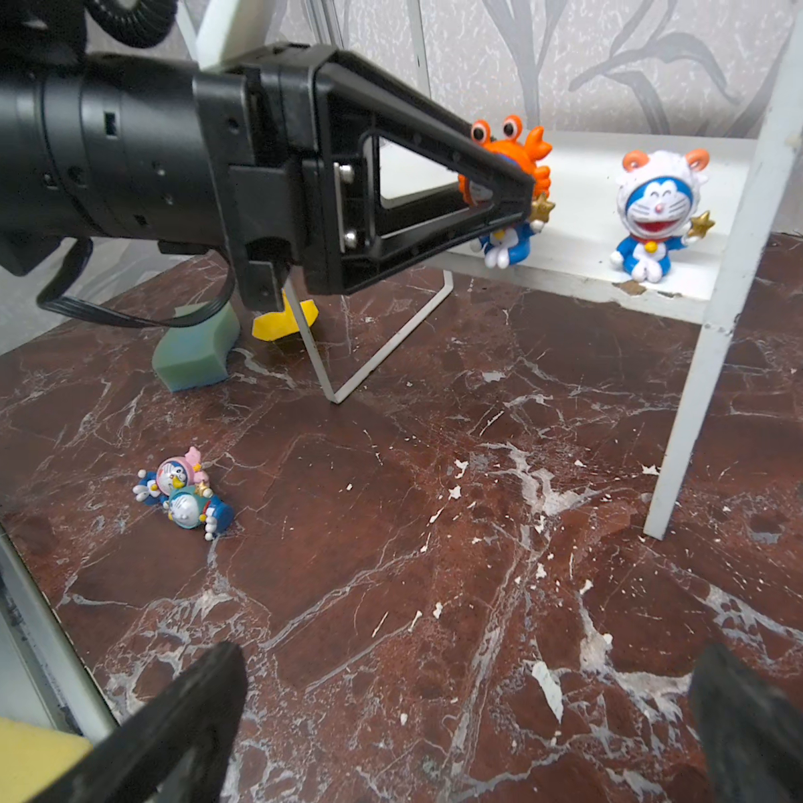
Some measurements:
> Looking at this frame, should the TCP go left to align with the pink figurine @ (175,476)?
yep
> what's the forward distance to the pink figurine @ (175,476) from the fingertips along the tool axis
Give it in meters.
~0.218 meters
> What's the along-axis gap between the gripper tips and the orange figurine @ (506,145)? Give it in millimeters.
~130 millimeters
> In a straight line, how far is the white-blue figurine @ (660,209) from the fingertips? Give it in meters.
~0.166 meters
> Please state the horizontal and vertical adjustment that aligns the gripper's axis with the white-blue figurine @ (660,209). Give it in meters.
right by 0.080 meters, up by 0.072 meters
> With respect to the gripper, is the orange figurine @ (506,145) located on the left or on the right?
right
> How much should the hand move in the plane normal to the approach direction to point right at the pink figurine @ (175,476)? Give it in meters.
left by 0.209 meters, down by 0.108 meters
